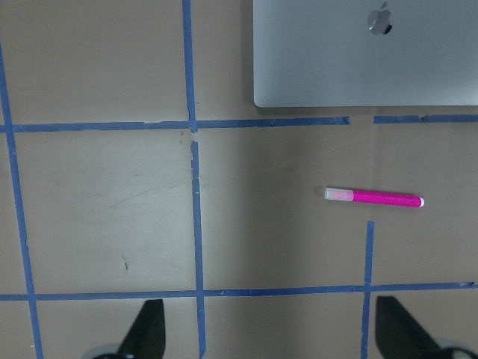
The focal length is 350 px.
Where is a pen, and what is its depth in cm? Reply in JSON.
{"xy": [373, 197], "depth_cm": 46.2}
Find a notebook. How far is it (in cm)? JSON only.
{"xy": [366, 53], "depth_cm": 42.9}
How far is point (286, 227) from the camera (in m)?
0.48
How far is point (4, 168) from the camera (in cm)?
46.0
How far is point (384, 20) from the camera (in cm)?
42.2
